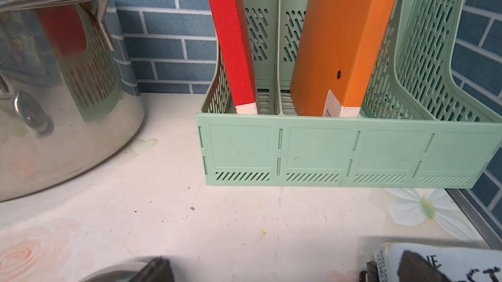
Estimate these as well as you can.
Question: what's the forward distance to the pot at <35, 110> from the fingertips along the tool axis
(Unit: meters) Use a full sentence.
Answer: Counting only the direction the gripper points, the pot at <35, 110> is ahead of the jaw tips by 0.149 m.

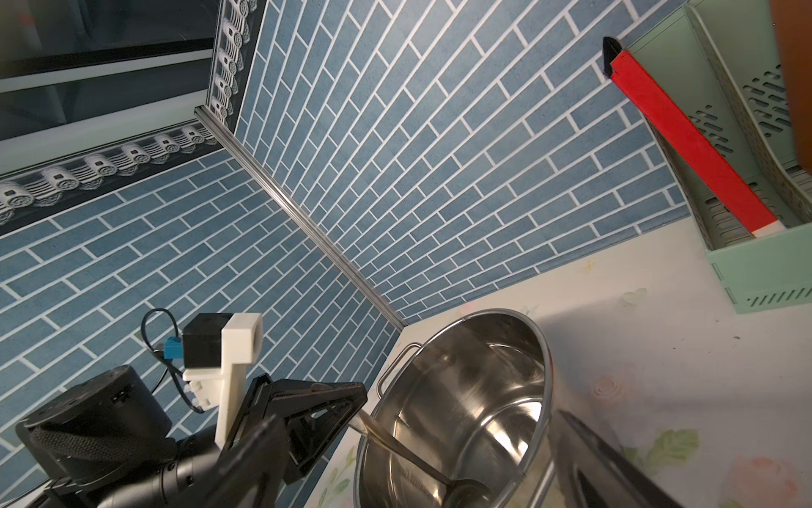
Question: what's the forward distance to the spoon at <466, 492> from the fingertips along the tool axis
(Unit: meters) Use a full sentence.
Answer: Counting only the direction the gripper points, the spoon at <466, 492> is ahead of the jaw tips by 0.152 m.

